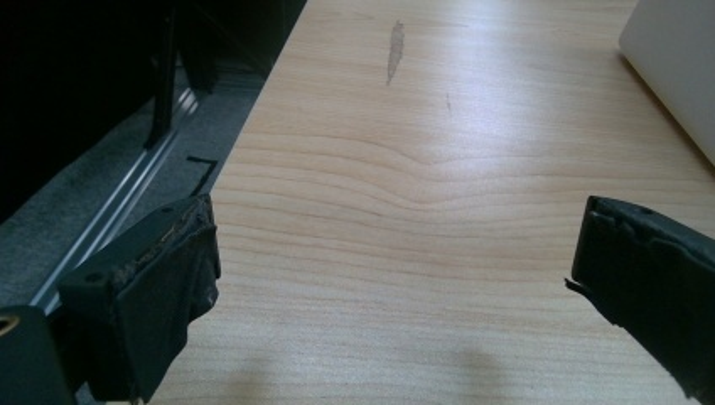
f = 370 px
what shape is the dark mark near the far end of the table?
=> It's a narrow, elongated streak with a tapered end.
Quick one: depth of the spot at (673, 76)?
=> It's 207 mm away.
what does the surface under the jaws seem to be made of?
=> Light wood or wood-look laminate
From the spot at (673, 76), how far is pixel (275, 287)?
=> It comes to 245 mm.
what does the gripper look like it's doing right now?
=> It's held open over a mostly bare tabletop, with nothing between the jaws.
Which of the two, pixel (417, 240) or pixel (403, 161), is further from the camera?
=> That would be pixel (403, 161).
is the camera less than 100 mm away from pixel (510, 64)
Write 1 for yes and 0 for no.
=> 0
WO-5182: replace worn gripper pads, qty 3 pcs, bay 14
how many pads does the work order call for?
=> 3 pcs
